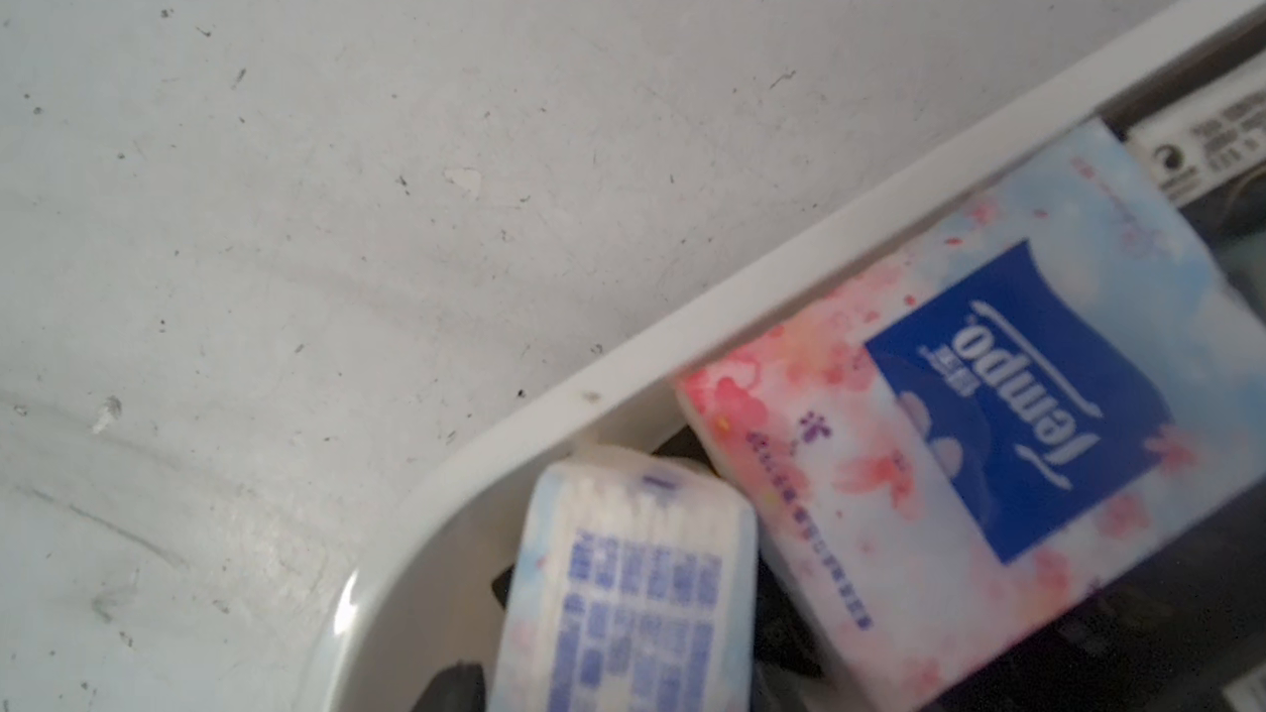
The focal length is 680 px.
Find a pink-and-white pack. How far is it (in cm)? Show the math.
Position in the image: (631, 601)
Edge pixels: (491, 679), (749, 710)
Size in the image = √((749 - 491)² + (710 - 679)²) = 260 px
Real size ≈ 2.9 cm
Distance from the camera = focal length × real size / size in the image = 680 × 2.9 / 260 = 7.6 cm
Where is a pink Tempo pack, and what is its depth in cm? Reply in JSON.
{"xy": [1006, 405], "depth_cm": 9.3}
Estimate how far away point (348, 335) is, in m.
0.15
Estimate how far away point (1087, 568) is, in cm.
8.9
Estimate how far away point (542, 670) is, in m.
0.07
